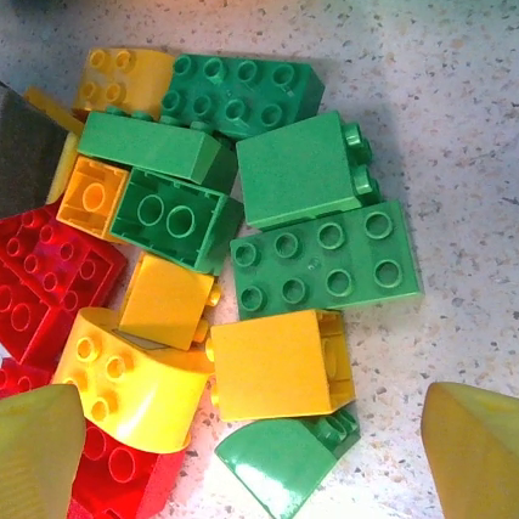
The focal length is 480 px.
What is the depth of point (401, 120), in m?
0.180
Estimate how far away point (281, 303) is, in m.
0.167
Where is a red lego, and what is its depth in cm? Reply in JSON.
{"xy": [37, 270], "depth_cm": 22.0}
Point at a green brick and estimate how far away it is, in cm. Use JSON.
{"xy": [244, 99], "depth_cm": 19.0}
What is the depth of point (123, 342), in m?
0.171
